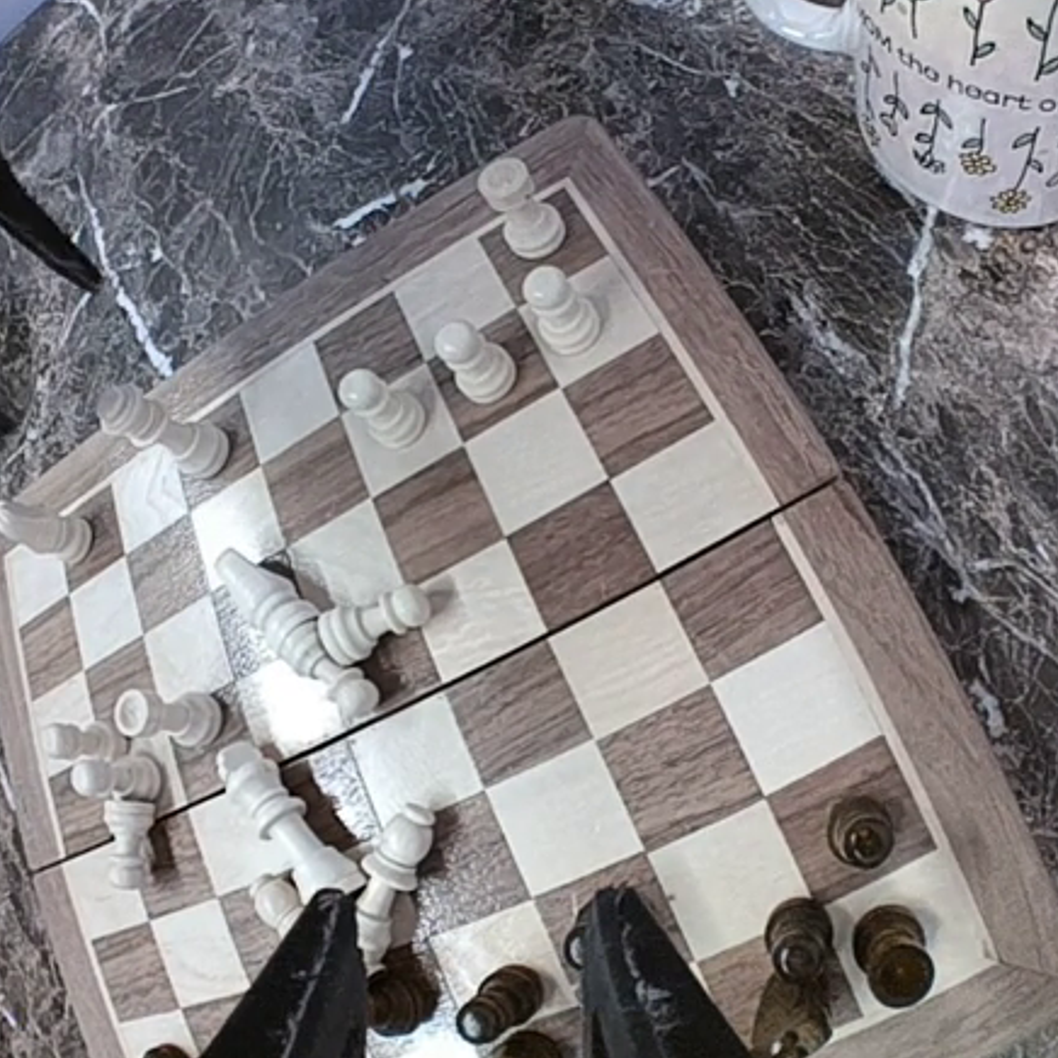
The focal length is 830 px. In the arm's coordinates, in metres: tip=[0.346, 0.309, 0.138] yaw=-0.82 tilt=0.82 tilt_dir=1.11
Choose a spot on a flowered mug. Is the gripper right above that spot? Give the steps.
Flowered mug: at (1003, 40)
Where the gripper would land: (624, 845)
Error right in the image: about 0.112 m
Error up in the image: about 0.160 m
Image right, in the arm's axes = (cos(yaw), sin(yaw)) = (cos(-0.82), sin(-0.82)) = (0.682, -0.731)
Image up, in the arm's axes = (-sin(yaw), cos(yaw)) = (0.731, 0.682)
Move = error right * image right + error up * image up = 0.112 * (0.682, -0.731) + 0.160 * (0.731, 0.682) = (0.193, 0.027) m
New position = tip + move = (0.346, 0.309) + (0.193, 0.027) = (0.539, 0.336) m
Distance to move = sqrt(0.193^2 + 0.027^2) = 0.195 m
Lined up (within 0.02 m)? 0.195 >= 0.02, so no
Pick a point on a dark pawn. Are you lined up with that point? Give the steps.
Dark pawn: at (510, 993)
Where the gripper would land: (624, 845)
Error right in the image: about -0.025 m
Error up in the image: about -0.036 m
Image right, in the arm's axes = (cos(yaw), sin(yaw)) = (cos(-0.82), sin(-0.82)) = (0.682, -0.731)
Image up, in the arm's axes = (-sin(yaw), cos(yaw)) = (0.731, 0.682)
Move = error right * image right + error up * image up = -0.025 * (0.682, -0.731) + (-0.036) * (0.731, 0.682) = (-0.043, -0.006) m
New position = tip + move = (0.346, 0.309) + (-0.043, -0.006) = (0.303, 0.303) m
Distance to move = sqrt((-0.043)^2 + (-0.006)^2) = 0.043 m
Lined up (within 0.02 m)? 0.043 >= 0.02, so no
